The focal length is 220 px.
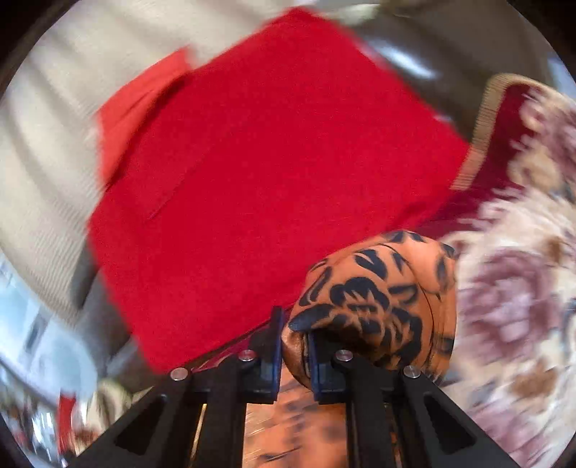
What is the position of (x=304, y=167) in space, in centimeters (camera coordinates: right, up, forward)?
(2.6, 14.7, 36.8)

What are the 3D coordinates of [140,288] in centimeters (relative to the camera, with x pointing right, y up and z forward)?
(-32.6, -8.1, 39.9)

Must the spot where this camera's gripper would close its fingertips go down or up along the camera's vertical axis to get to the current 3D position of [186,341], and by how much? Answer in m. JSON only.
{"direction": "down", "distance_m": 0.150}

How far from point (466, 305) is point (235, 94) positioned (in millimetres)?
507

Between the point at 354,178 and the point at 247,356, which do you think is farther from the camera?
the point at 354,178

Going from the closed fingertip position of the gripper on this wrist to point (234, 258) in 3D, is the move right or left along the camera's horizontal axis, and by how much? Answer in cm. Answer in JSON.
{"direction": "left", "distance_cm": 9.8}

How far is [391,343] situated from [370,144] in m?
0.36

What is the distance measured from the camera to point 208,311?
388 mm

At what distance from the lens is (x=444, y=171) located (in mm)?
316

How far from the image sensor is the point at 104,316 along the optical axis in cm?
53.0

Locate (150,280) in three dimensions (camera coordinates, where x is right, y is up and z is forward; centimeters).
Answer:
(-29.1, -6.2, 39.5)

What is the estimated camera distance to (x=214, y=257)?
38.4 centimetres

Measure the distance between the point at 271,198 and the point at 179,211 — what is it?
18.2 centimetres

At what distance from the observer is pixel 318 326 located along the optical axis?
88 mm

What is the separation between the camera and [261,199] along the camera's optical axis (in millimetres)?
377

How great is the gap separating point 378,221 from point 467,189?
0.19m

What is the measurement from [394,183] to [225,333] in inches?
16.32

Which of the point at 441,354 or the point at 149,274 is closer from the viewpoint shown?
the point at 441,354

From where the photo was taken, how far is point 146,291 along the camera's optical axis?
397 millimetres

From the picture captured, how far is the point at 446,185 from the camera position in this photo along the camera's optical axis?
1.030 ft

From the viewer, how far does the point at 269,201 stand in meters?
0.38

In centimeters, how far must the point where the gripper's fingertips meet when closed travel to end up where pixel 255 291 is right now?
26.3

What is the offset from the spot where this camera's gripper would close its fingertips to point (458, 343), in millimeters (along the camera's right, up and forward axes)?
(160, -52, 23)

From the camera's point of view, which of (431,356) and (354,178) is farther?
(354,178)

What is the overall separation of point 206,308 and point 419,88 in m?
0.65
